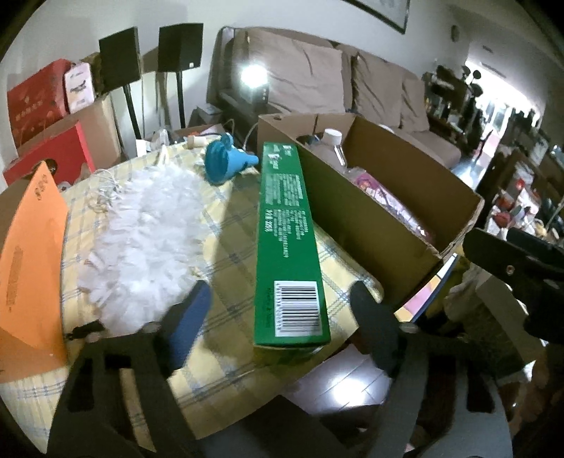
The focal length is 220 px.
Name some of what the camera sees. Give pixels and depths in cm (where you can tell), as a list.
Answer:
- yellow checked cloth (229, 218): 22.9 cm
- long green box (289, 240): 13.9 cm
- open cardboard box (388, 211): 15.8 cm
- blue funnel (226, 162): 23.6 cm
- orange envelope (28, 254)

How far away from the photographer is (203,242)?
204mm

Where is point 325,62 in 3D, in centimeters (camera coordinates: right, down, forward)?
(22.7, -80.8, 78.0)

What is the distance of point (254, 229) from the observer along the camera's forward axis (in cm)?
22.1

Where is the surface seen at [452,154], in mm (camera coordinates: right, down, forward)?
(1209, -544, 1072)

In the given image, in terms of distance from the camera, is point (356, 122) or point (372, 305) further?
point (356, 122)

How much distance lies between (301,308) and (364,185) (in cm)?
32.1

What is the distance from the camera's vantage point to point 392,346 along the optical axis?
6.3cm

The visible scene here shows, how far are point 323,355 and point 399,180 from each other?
362mm

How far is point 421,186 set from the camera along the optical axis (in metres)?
0.330

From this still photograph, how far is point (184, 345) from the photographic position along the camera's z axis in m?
0.072

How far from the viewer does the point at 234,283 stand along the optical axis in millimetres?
178

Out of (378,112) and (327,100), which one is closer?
(327,100)

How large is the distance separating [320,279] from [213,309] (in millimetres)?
91

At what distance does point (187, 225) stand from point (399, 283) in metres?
0.213

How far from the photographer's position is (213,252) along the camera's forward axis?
0.196m

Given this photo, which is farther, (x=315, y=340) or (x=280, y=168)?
(x=280, y=168)

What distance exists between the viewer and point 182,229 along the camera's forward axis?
8.26 inches
